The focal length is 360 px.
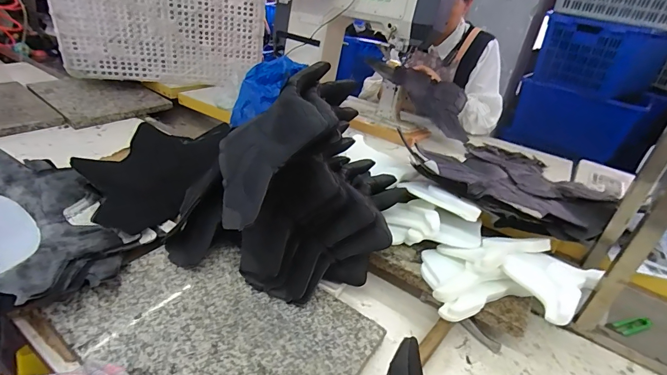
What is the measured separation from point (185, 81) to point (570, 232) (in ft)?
3.94

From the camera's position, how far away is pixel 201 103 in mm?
1162

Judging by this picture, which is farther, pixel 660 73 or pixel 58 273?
pixel 660 73

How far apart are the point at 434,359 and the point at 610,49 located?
223.4 cm

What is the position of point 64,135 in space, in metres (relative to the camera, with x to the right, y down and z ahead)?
(-0.726, -0.141, 0.981)

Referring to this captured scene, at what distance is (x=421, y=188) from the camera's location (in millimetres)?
751

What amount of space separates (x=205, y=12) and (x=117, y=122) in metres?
0.43

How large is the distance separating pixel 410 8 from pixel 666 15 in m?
1.75

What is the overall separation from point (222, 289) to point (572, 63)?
2.33 meters

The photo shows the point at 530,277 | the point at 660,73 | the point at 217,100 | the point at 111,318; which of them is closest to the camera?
the point at 111,318

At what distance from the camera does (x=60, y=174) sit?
673 mm

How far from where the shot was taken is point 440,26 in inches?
40.03

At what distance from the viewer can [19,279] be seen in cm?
49.9

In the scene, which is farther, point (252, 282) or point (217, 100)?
point (217, 100)

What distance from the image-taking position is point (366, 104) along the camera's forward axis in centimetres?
135.9

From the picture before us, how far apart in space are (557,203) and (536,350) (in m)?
0.31

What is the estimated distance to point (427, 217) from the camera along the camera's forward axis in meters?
0.66

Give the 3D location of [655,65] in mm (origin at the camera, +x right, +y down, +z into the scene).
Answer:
(1682, -636, 1898)

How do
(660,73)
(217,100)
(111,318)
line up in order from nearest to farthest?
(111,318) → (217,100) → (660,73)

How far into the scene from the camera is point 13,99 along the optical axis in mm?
1081

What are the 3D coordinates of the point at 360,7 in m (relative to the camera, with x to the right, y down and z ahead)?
(0.078, -0.522, 1.052)

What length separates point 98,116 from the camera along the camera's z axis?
1.05 meters
